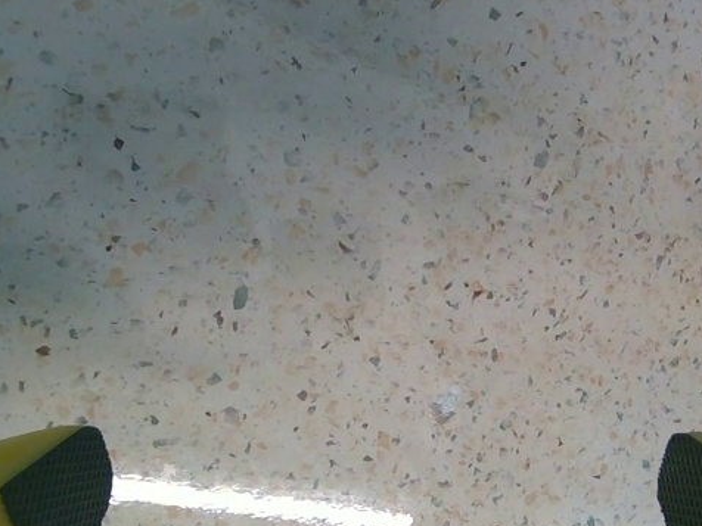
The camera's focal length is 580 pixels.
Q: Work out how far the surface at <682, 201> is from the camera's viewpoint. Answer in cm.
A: 16.9 cm
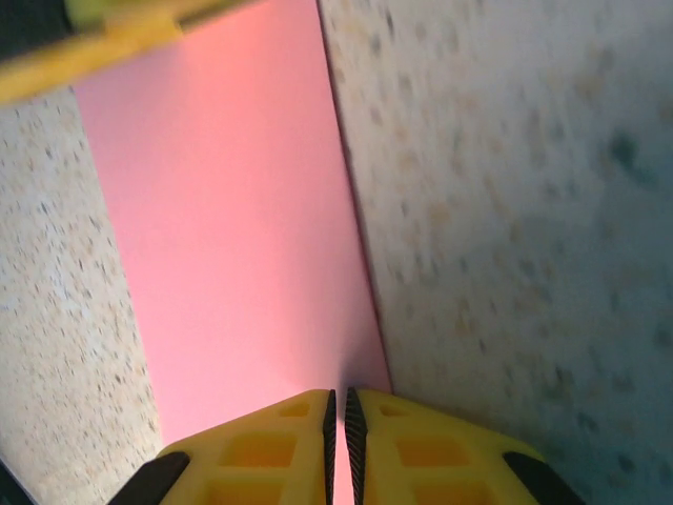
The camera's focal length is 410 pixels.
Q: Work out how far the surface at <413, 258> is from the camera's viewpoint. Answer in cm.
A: 7.5 cm
